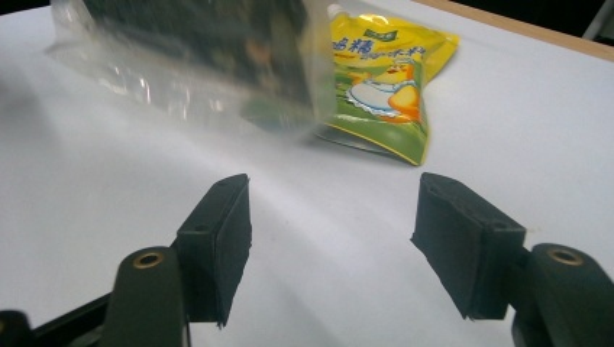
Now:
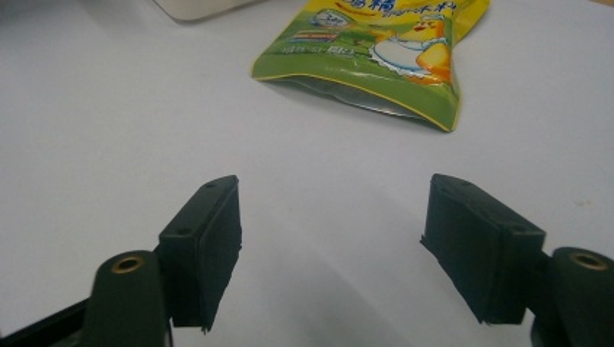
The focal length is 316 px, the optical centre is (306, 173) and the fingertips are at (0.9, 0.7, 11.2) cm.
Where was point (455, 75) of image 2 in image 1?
[424, 114]
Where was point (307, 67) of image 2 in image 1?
[291, 107]
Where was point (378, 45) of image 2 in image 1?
[354, 87]
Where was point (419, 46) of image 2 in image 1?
[390, 89]
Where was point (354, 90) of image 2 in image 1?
[331, 128]
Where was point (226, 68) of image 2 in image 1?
[219, 107]
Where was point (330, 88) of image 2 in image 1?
[311, 126]
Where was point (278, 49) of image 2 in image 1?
[266, 91]
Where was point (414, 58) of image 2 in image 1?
[386, 99]
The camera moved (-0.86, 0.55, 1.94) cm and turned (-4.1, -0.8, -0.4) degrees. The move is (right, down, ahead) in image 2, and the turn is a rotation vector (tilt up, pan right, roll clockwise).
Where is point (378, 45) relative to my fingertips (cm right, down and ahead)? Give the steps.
Same point in image 1: (354, 87)
Lens distortion: small
Corrected for the turn = (354, 87) rotated by (4.1, 0.8, 0.4) degrees = (360, 62)
Shift in x = 360 - 378 = -18 px
Pixels from centre = 360 - 306 = 54 px
Depth = (focal length * move right - pixels from centre * move ahead) / shift = (316 * (-0.86) - 54 * 1.94) / (-18) = (-271.76 - 104.76) / (-18) = -376.52 / (-18) = 20.9 cm
Right of the camera = (x - centre x) * depth / focal length = (378 - 306) * 20.9 / 316 = 4.8 cm
Down from the camera = (y - centre y) * depth / focal length = (45 - 173) * 20.9 / 316 = -8.5 cm
From the fingertips = (right, down, depth) - fingertips = (4.8, -8.5, 20.9) - (0.9, 0.7, 11.2) = (3.9, -9.2, 9.7) cm
If I closed now, would that point be between the fingertips? no
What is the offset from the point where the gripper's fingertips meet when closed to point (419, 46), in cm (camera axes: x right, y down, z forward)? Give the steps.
Same point in image 1: (390, 89)
Lens distortion: small
Corrected for the turn = (390, 89) rotated by (4.1, 0.8, 0.4) degrees = (397, 65)
Shift in x = 397 - 419 = -22 px
Pixels from centre = 397 - 306 = 91 px
Depth = (focal length * move right - pixels from centre * move ahead) / shift = (316 * (-0.86) - 91 * 1.94) / (-22) = (-271.76 - 176.54) / (-22) = -448.3 / (-22) = 20.4 cm
Right of the camera = (x - centre x) * depth / focal length = (419 - 306) * 20.4 / 316 = 7.3 cm
Down from the camera = (y - centre y) * depth / focal length = (46 - 173) * 20.4 / 316 = -8.2 cm
From the fingertips = (right, down, depth) - fingertips = (7.3, -8.2, 20.4) - (0.9, 0.7, 11.2) = (6.4, -8.9, 9.2) cm
If I closed now, would that point be between the fingertips? no
